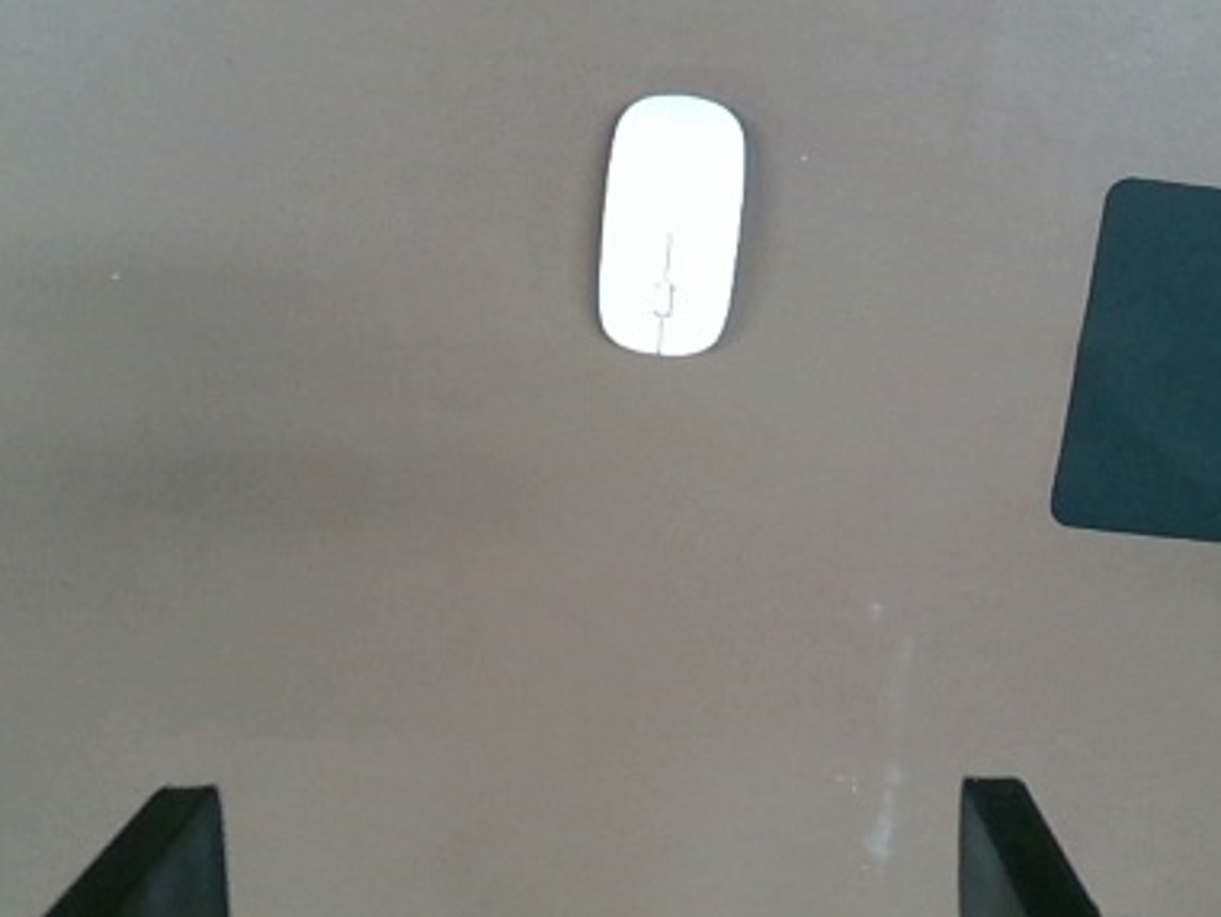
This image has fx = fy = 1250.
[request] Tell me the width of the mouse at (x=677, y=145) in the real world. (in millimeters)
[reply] 57 millimeters.
